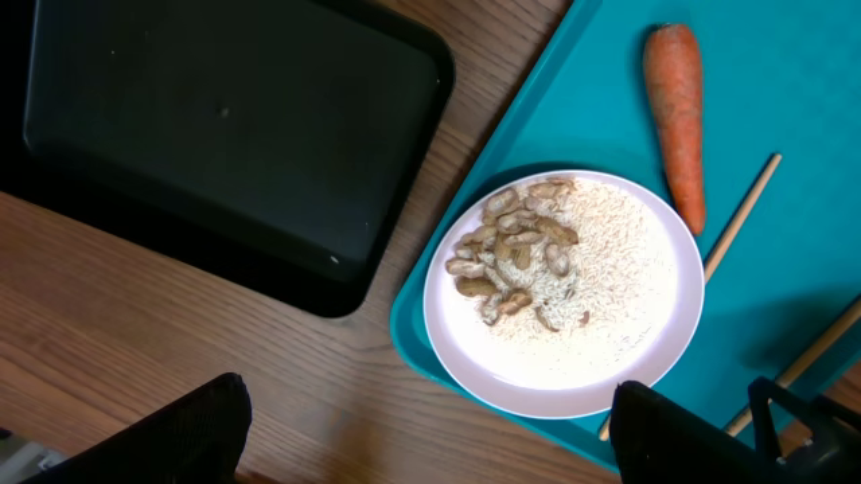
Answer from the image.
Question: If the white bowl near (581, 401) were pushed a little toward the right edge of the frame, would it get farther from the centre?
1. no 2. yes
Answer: 2

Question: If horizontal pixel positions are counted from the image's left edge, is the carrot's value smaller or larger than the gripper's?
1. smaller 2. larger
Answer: 2

